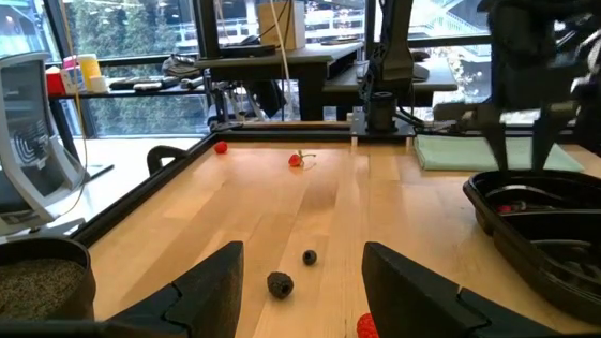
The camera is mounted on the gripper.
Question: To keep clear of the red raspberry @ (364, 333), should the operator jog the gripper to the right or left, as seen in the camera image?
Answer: Left.

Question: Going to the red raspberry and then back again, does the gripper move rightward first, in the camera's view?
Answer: Yes.

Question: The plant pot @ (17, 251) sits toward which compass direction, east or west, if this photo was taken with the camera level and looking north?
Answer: West.

